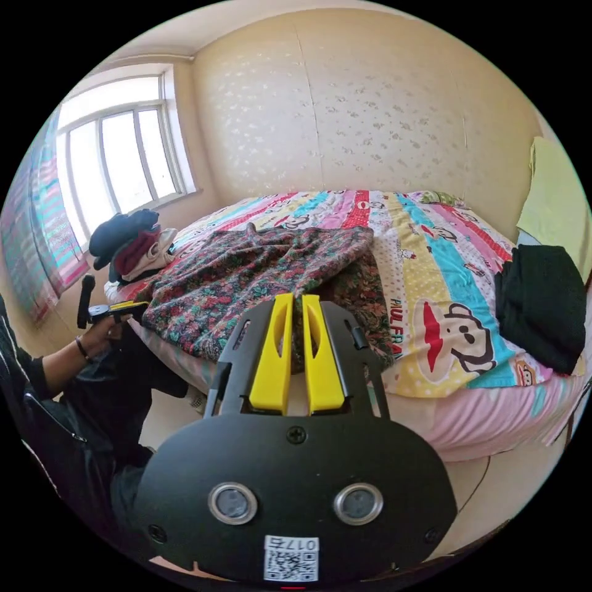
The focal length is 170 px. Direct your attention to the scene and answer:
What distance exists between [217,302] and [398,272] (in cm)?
47.0

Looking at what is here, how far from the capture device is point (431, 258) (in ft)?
1.51

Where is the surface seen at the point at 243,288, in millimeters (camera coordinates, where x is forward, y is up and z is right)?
(425, 30, -134)

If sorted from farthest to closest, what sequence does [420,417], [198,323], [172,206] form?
[172,206] > [198,323] > [420,417]

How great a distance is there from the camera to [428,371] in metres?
0.20

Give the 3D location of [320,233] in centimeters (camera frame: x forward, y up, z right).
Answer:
(64.9, 26.5, 9.8)

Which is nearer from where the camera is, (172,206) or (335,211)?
(335,211)

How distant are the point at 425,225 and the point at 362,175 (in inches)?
40.43

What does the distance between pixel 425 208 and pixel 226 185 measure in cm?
214.5

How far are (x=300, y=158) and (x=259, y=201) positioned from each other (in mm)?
615

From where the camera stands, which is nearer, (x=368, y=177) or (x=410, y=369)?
(x=410, y=369)

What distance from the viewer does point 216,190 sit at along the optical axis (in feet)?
6.17

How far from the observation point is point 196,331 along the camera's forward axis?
31.1cm

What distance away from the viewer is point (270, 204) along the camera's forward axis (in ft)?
4.33

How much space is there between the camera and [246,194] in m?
1.82

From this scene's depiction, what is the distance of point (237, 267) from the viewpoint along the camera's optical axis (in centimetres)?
49.9

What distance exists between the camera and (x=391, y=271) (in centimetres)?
42.4
